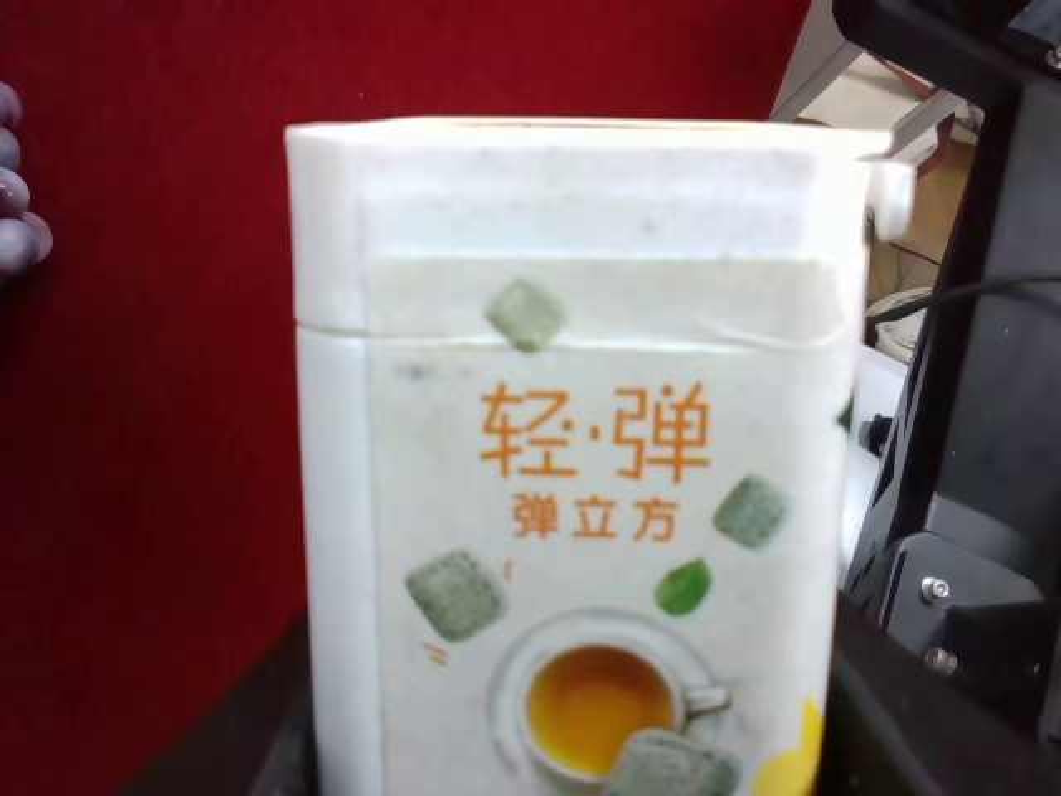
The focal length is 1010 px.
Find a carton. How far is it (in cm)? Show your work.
Position in the image: (579, 415)
Opposite edges: (302, 456), (844, 456)
Size in the image = 844 − 302 = 542 px
True size ≈ 4.1 cm
Depth = focal length × true size ÷ size in the image = 1010 × 4.1 ÷ 542 = 7.6 cm
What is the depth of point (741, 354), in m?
0.073
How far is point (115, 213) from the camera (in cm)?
37.7
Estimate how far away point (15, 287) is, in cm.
35.9
